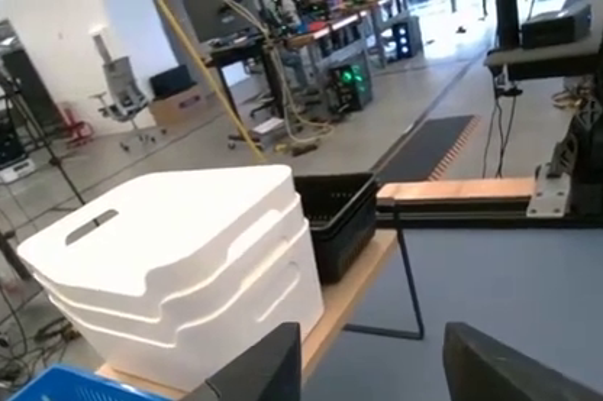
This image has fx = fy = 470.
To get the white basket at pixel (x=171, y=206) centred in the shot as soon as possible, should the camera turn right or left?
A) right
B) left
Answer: B)
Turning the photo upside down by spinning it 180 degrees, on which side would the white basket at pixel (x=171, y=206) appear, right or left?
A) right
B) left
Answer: A)
